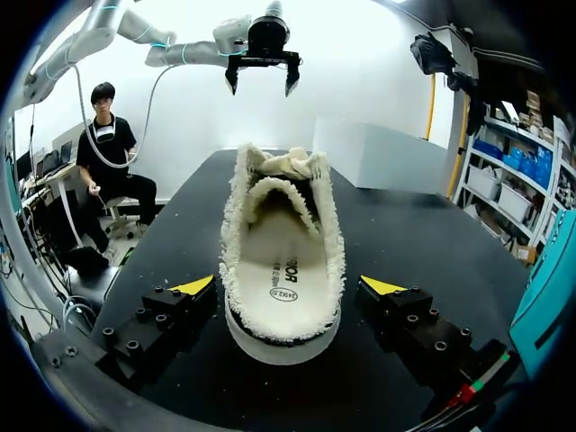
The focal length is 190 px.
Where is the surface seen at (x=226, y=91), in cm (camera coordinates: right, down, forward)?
(-49.8, -96.0, 121.2)

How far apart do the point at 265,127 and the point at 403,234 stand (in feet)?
4.644

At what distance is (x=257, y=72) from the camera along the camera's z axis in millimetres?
1166

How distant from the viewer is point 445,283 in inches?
5.90

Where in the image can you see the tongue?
(270, 193)

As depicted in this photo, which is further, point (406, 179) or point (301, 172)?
point (406, 179)

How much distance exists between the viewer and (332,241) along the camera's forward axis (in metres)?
0.118

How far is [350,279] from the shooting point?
16.3 cm

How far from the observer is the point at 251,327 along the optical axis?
0.073m

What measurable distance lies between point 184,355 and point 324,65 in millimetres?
1711

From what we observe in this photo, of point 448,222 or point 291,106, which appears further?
point 291,106

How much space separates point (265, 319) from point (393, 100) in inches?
73.78

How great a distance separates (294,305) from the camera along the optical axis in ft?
0.319

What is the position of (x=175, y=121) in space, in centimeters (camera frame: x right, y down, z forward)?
(-96.5, -78.4, 126.2)

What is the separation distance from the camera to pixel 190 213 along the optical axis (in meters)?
0.241

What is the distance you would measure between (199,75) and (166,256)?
1.595 m

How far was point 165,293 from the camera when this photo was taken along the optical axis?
2.83 inches

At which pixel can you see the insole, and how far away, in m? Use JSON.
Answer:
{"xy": [283, 287], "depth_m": 0.111}

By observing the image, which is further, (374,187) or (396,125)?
(396,125)
